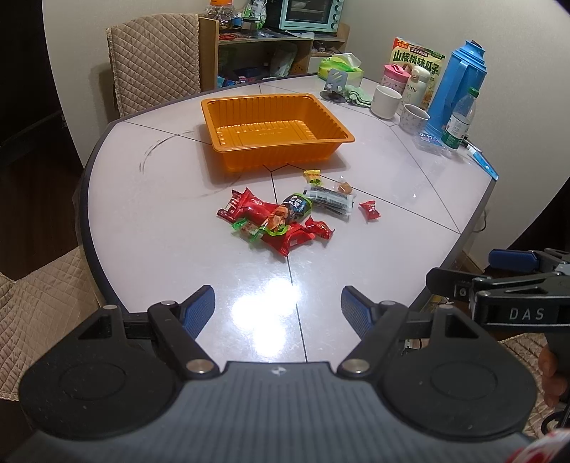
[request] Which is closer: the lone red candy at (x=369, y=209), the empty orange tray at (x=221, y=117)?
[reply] The lone red candy.
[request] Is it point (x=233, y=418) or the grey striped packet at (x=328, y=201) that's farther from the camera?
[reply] The grey striped packet at (x=328, y=201).
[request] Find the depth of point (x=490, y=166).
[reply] 0.693 m.
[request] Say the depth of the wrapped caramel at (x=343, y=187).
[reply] 0.483 m.
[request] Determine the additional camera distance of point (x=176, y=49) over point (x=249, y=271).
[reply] 0.620 m.
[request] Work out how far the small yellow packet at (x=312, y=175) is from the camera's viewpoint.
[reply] 0.493 m.
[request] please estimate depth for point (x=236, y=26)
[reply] 1.116 m.
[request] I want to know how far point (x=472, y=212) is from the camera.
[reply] 0.524 m.
